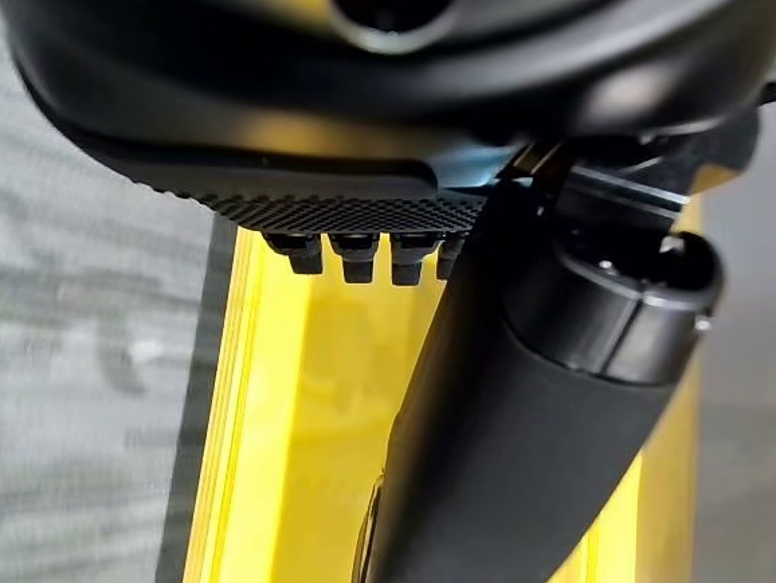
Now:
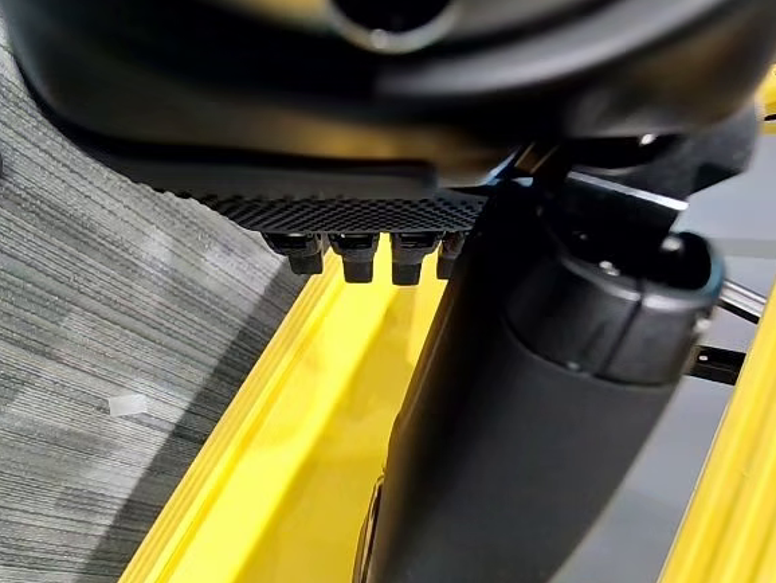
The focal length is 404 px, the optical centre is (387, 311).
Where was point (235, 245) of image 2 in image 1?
hidden
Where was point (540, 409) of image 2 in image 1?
on the gripper
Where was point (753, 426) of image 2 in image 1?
hidden
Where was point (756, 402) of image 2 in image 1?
hidden
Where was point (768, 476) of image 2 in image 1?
hidden
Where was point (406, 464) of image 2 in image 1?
on the gripper
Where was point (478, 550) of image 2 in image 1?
on the gripper
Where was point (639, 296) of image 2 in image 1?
on the gripper
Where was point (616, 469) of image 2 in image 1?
on the gripper
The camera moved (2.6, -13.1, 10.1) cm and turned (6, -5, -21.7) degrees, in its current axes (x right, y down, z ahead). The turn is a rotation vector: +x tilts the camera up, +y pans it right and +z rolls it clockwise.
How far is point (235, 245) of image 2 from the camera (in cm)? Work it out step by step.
In image 1: hidden, so can't triangulate
Estimated depth: about 59.2 cm
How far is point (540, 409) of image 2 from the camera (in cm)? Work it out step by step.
In image 1: it moves with the camera, so can't triangulate
Estimated depth: about 6.1 cm
